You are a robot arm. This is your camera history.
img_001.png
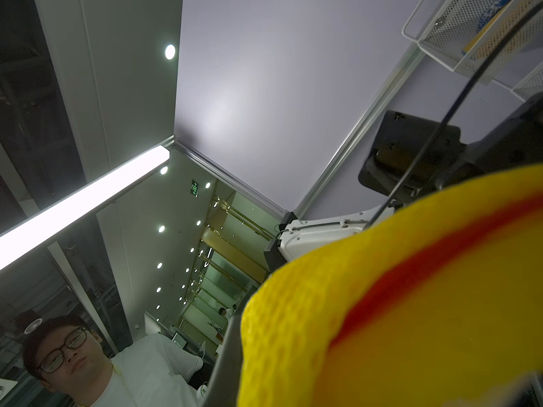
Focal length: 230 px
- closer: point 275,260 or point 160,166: point 275,260
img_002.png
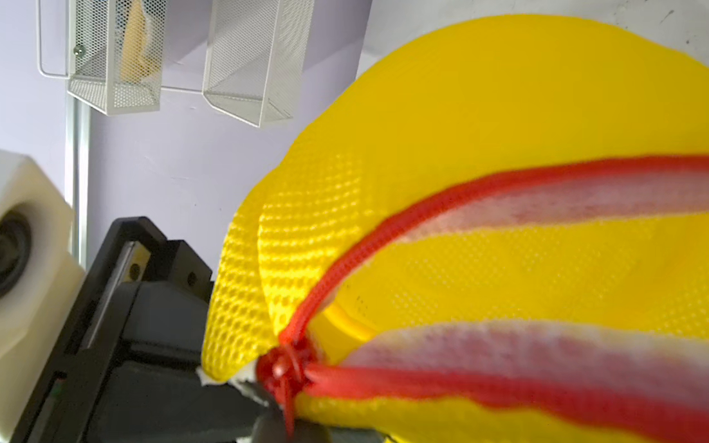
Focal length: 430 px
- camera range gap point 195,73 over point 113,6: 0.203 meters
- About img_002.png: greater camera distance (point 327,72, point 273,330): point 327,72
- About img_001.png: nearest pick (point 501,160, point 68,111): point 501,160
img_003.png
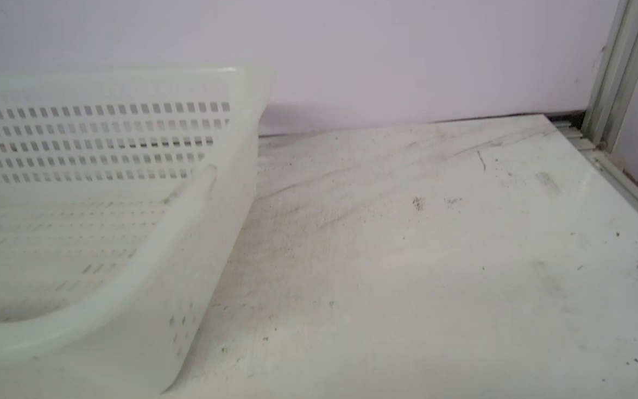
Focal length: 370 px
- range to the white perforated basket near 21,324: 0.130 meters
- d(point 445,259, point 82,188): 0.351 meters
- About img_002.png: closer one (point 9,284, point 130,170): point 9,284
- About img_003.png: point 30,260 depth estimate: 0.325 meters
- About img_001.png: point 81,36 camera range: 1.343 meters
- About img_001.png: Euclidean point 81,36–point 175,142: 1.289 meters
